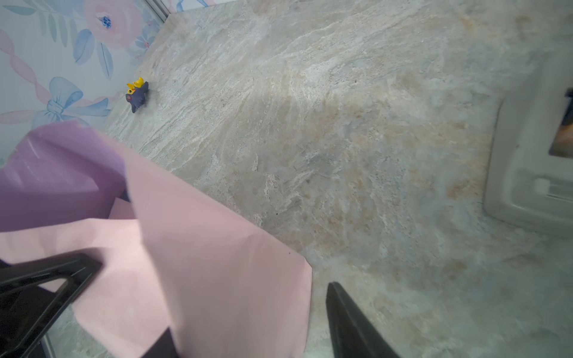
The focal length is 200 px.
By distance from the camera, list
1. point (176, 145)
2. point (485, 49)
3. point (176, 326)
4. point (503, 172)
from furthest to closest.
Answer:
1. point (176, 145)
2. point (485, 49)
3. point (503, 172)
4. point (176, 326)

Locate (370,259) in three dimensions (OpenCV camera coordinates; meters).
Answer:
(0.092, 0.072, 0.190)

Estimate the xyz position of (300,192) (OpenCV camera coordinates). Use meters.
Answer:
(0.031, 0.015, 0.243)

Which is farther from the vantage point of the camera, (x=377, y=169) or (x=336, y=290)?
(x=377, y=169)

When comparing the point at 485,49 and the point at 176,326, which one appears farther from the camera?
the point at 485,49

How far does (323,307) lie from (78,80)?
2.442 ft

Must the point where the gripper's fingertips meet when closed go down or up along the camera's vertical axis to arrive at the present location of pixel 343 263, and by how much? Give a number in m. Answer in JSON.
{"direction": "down", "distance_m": 0.028}

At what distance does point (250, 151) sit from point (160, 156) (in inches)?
7.85

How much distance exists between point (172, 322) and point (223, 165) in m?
0.251

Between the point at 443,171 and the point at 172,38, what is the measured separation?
2.150ft

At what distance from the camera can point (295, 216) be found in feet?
0.772

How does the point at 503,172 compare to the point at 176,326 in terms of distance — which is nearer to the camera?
the point at 176,326

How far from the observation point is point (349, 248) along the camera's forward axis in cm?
20.1

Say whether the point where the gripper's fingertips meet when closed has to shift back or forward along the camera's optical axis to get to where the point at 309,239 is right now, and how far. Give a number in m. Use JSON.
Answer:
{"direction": "forward", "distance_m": 0.124}

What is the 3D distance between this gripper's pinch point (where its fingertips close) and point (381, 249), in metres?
0.139

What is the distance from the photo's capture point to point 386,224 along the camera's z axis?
0.196 metres

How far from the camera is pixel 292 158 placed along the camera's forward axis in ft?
0.864

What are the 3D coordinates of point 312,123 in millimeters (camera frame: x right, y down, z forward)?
(52, -70, 270)

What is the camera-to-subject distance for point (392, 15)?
278mm

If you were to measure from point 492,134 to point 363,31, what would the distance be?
0.667ft

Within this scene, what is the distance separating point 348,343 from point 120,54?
806mm

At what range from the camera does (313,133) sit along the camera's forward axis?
0.265 meters

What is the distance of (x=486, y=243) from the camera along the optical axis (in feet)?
0.539

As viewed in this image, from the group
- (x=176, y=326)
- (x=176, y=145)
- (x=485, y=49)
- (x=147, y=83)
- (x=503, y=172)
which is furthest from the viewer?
(x=147, y=83)

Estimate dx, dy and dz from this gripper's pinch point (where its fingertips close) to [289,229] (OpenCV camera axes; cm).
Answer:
(1.7, 0.4, 13.8)

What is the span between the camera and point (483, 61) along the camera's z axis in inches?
8.37

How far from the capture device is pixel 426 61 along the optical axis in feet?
0.780
